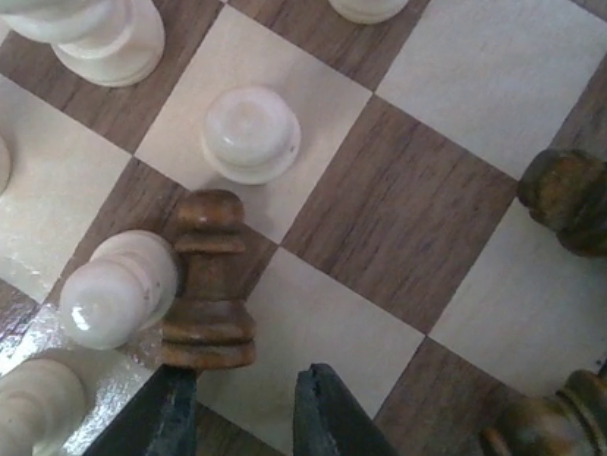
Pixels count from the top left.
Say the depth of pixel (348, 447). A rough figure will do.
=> Somewhere near 7 cm.
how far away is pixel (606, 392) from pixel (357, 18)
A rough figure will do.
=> Just about 7 cm.
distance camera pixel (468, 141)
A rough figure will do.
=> 10 cm.
